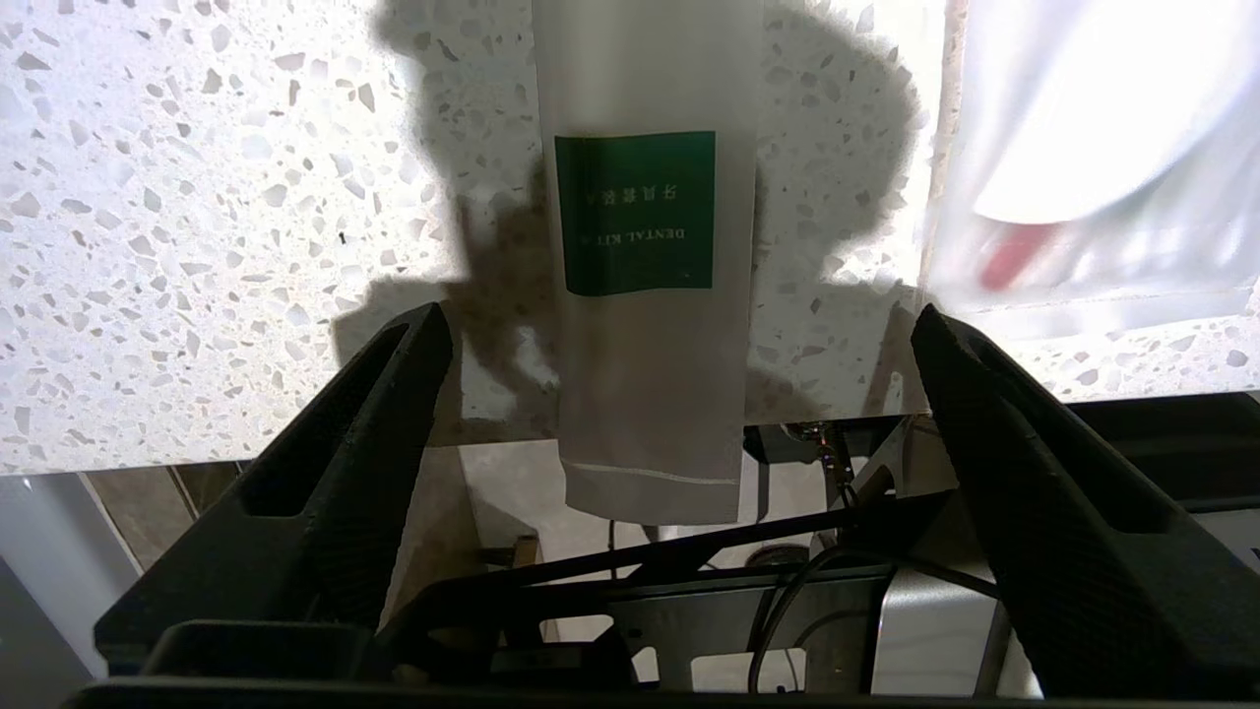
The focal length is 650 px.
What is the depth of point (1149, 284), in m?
0.129
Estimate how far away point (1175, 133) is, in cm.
11.1
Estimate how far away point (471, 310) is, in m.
0.134
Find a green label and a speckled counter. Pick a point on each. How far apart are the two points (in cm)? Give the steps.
Green label: at (640, 212), depth ≈ 11.3 cm
Speckled counter: at (196, 196), depth ≈ 12.2 cm
Offset across the image ≈ 8.4 cm
Depth offset = 12.2 - 11.3 = 0.9 cm
Straight-line distance = √(offset across the image² + depth offset²) = √(8.4² + 0.9²) = 8.4 cm
